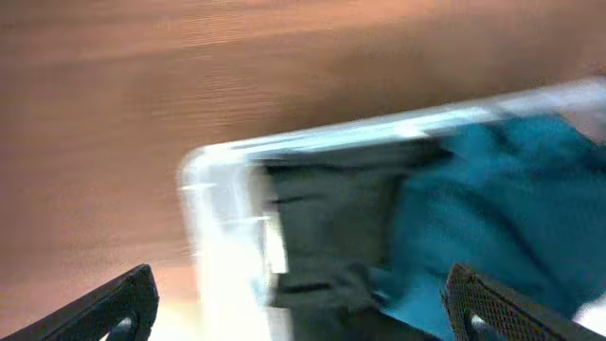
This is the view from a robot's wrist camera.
**Question:** Relative to where the hand is now, is the black garment located at (335,186) left or right? Tell me briefly.
**Answer:** Right!

**Question:** how far forward along the tool axis is the teal garment located at (502,211) relative to the finger tips
Roughly is fine. Tell me briefly.
**Answer:** Estimated 16 cm.

**Question:** is the gripper right of the teal garment located at (502,211)
True or false?
**Answer:** False

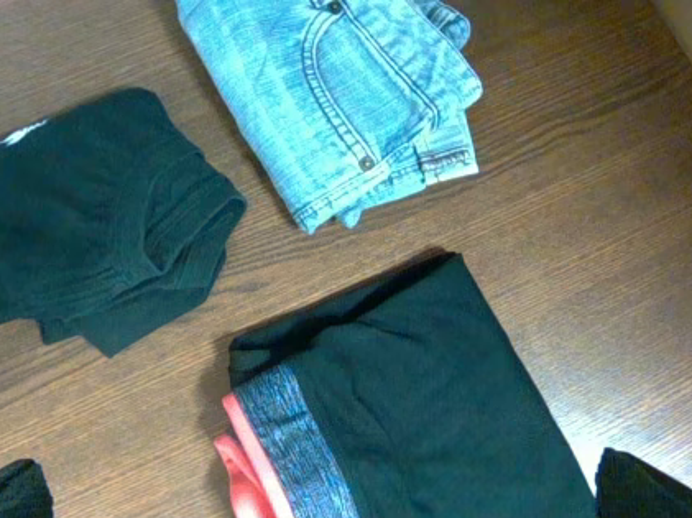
**Question:** Relative to where the hand is now, is the blue garment located at (347,81) left or right? Tell me briefly.
**Answer:** Right!

**Question:** how far forward along the tool axis is the black garment located at (99,208) relative to the finger tips
Roughly is fine. Tell me briefly.
**Answer:** Estimated 26 cm.

**Question:** is the gripper right of the black garment located at (99,208)
True or false?
**Answer:** True

